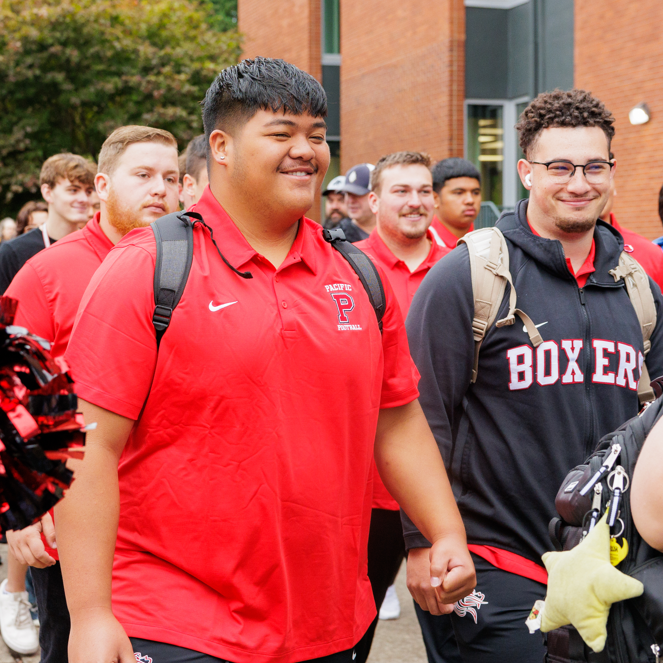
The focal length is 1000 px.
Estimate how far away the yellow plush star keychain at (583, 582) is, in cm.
199.0
